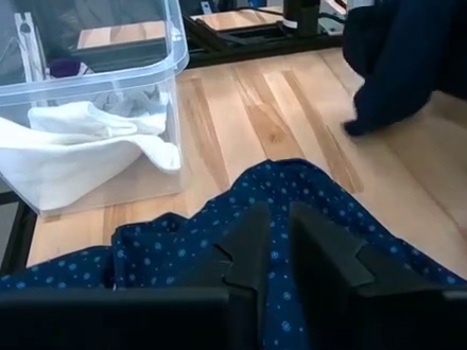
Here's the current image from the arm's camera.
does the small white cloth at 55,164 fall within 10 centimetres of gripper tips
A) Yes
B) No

B

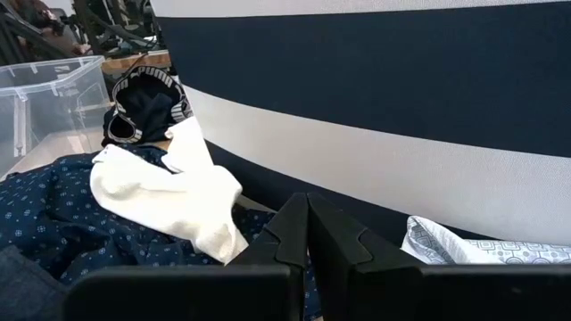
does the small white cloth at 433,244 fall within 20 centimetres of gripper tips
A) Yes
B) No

A

